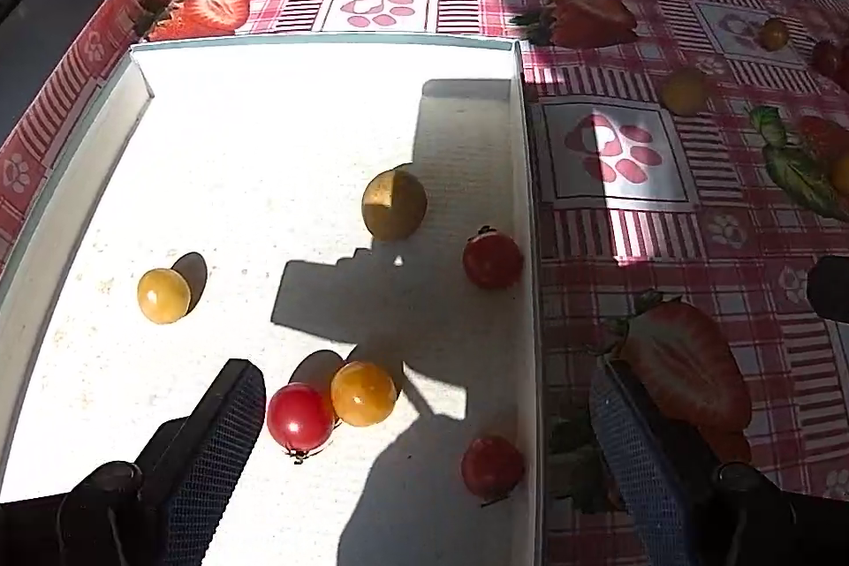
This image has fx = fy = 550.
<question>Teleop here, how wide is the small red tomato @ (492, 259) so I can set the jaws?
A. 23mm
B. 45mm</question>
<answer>A. 23mm</answer>
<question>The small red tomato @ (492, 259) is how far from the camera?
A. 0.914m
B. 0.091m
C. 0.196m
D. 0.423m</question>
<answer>C. 0.196m</answer>
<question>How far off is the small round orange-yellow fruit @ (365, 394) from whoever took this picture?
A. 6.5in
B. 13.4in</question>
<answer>A. 6.5in</answer>
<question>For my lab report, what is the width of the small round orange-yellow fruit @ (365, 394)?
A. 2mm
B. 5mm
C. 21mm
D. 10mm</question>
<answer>C. 21mm</answer>
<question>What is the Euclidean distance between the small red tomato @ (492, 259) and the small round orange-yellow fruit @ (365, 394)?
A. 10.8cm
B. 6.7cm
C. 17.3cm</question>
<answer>B. 6.7cm</answer>
